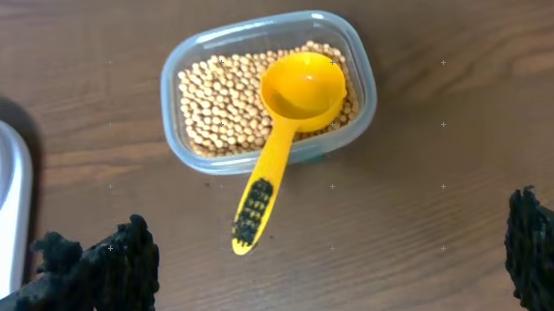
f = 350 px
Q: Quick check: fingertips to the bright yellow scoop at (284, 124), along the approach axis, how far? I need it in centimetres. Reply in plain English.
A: 15.5 centimeters more.
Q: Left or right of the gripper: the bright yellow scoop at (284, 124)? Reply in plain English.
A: left
